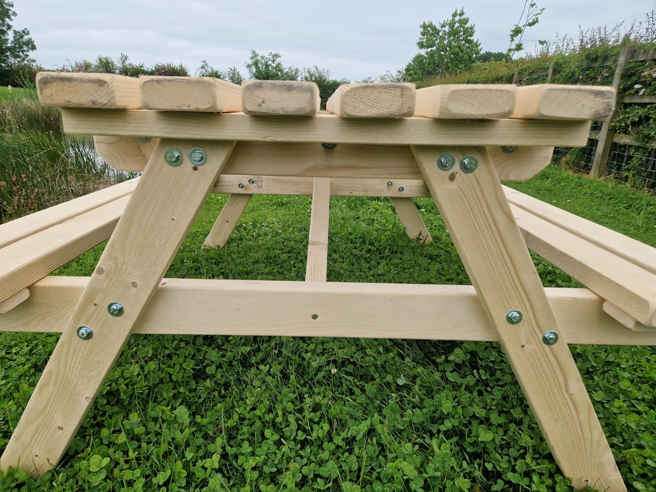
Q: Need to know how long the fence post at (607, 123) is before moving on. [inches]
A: 49.5 inches
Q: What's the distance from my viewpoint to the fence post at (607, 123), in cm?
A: 427.3 centimetres
